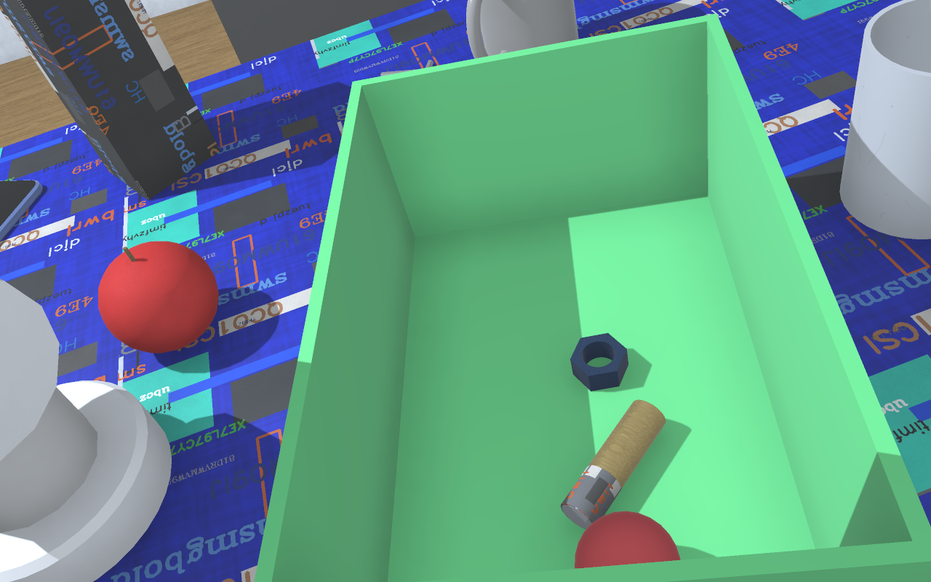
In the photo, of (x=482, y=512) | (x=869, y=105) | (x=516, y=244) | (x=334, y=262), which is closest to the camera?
(x=334, y=262)

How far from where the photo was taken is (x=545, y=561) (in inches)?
14.24

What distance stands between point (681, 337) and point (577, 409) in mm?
71

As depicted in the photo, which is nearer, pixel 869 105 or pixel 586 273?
pixel 869 105

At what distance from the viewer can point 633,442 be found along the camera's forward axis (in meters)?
0.37

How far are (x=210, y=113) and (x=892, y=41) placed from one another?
531 millimetres

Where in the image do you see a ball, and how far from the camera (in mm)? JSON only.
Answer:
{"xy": [624, 541], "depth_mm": 316}

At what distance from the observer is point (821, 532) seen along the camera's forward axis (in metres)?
0.33

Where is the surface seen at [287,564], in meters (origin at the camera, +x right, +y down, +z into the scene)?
(-0.059, 0.091, 0.267)

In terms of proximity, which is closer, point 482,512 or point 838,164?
point 482,512

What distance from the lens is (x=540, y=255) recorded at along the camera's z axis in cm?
49.5

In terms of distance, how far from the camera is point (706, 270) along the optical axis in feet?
1.50

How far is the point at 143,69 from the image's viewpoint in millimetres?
589

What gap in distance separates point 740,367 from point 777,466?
0.06 meters

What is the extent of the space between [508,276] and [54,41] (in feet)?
1.13

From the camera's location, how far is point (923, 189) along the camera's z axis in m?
0.42

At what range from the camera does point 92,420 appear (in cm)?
43.6

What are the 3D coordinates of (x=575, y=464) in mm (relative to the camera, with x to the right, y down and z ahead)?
(54, 84, 392)
